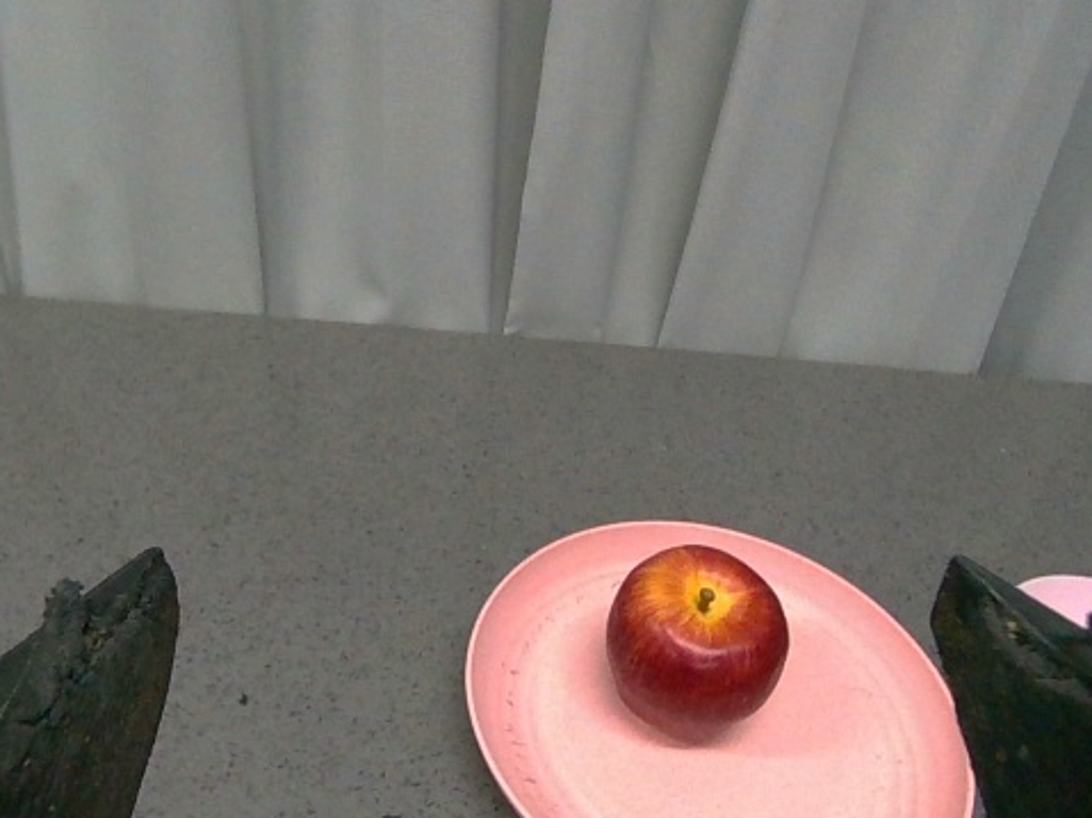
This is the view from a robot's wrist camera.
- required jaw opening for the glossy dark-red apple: 8 centimeters
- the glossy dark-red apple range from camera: 39 centimeters
